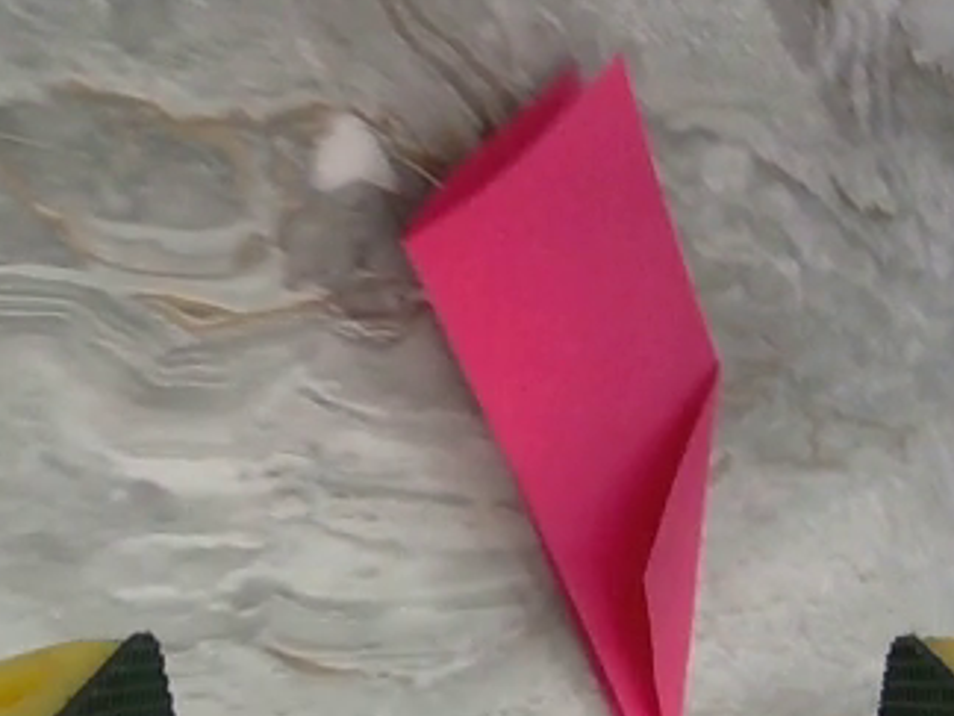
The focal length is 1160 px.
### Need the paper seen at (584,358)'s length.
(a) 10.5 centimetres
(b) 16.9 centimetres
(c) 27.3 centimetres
(b)

